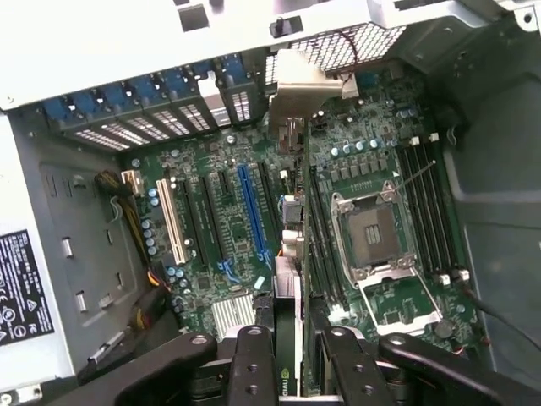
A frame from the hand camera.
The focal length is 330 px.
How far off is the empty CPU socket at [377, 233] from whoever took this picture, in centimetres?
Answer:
Roughly 34.5 cm
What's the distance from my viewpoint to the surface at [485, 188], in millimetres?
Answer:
Roughly 298 mm
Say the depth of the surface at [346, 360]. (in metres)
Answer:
Roughly 0.087 m
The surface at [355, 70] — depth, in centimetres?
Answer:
Roughly 31.7 cm
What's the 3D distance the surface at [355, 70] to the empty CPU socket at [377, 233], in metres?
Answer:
Roughly 0.163 m
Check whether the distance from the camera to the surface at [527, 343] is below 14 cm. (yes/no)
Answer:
No
